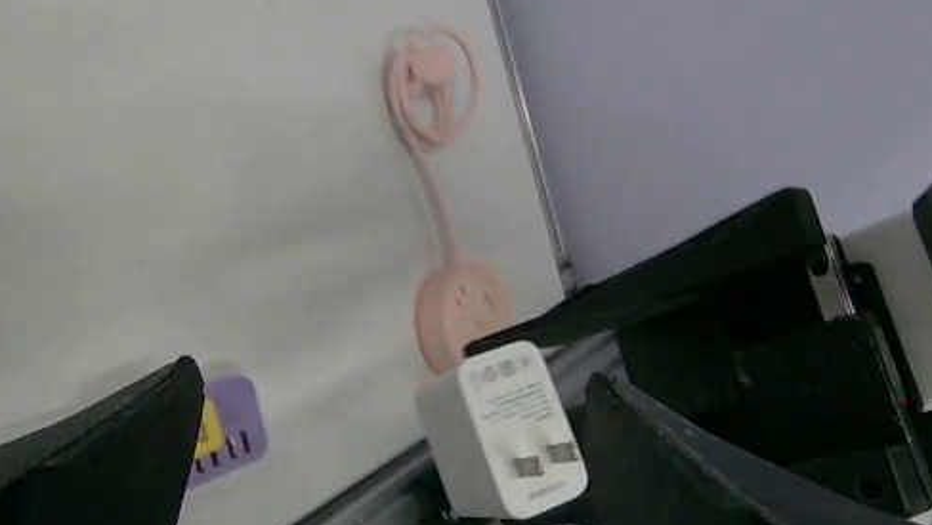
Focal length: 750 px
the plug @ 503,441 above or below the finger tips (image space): Below.
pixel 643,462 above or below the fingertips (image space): Below.
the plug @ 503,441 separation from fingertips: 9.8 cm.
